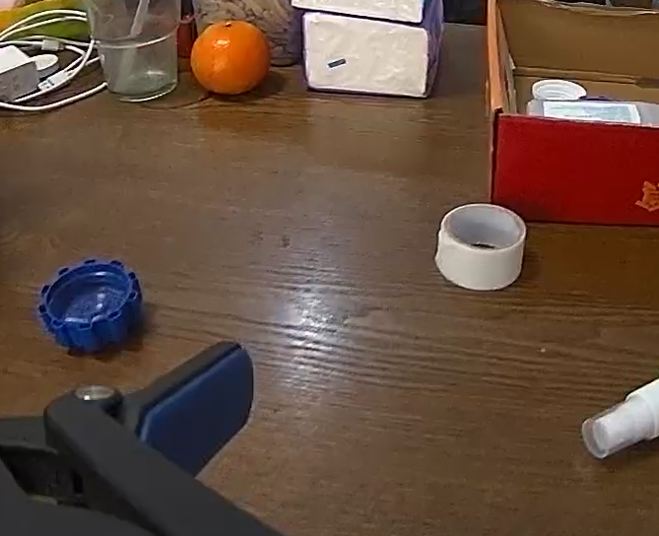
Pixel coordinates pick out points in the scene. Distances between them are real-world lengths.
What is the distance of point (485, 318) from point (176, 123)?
0.977 feet

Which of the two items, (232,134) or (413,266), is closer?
(413,266)

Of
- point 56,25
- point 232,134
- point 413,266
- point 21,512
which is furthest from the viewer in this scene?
point 56,25

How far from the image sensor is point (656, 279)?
375 millimetres

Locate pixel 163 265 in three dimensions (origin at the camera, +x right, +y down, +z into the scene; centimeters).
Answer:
(-9.4, 0.0, 41.1)

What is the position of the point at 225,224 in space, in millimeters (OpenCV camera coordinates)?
(-63, -25, 438)

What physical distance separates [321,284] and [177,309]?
7.7cm

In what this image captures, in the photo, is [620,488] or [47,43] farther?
[47,43]

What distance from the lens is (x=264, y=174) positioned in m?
0.48

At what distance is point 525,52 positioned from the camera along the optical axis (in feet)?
1.90

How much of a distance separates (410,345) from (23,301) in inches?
8.43

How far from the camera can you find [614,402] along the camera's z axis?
31.0cm

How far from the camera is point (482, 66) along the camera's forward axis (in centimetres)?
61.4

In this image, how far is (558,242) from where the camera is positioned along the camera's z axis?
407mm

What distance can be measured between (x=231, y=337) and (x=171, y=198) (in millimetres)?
138

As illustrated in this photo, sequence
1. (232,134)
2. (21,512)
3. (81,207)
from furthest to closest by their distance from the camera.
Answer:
1. (232,134)
2. (81,207)
3. (21,512)

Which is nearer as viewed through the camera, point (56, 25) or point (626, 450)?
point (626, 450)

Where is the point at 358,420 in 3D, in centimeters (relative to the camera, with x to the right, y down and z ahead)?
(1.1, 6.6, 31.7)

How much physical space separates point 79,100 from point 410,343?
0.38 m

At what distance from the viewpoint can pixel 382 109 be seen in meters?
0.55

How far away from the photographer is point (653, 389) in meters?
0.28

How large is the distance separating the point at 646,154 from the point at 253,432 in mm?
256

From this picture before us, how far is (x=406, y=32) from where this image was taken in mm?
530
